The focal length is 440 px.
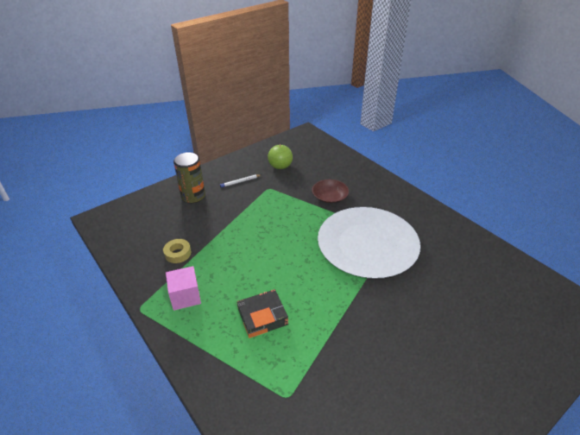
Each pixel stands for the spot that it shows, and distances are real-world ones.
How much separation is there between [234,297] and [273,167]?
18.72 inches

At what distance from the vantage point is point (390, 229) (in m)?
1.091

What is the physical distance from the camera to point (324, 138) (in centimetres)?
143.3

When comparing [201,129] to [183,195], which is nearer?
[183,195]

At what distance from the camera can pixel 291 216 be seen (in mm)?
1142

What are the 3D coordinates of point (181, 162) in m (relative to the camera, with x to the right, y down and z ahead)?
(-0.274, -0.138, 1.117)

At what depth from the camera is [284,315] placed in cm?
87.2

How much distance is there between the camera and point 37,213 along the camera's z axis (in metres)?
2.363

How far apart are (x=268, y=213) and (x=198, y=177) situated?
8.04 inches

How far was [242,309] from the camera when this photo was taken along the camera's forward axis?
2.902 feet

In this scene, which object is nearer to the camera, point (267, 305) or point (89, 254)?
point (267, 305)

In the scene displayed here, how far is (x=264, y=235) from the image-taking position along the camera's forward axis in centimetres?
108.9

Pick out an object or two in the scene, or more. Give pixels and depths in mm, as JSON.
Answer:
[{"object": "plate", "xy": [368, 242], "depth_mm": 1062}, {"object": "cube", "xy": [183, 288], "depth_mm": 889}, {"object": "can", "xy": [189, 177], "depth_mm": 1128}]

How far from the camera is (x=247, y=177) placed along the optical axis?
4.132 feet

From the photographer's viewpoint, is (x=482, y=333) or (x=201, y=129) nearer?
(x=482, y=333)

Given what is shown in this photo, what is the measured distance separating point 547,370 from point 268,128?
2196mm

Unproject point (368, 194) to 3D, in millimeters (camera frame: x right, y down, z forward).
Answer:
(216, -63, 1210)

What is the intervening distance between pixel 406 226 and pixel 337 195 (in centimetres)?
21.0
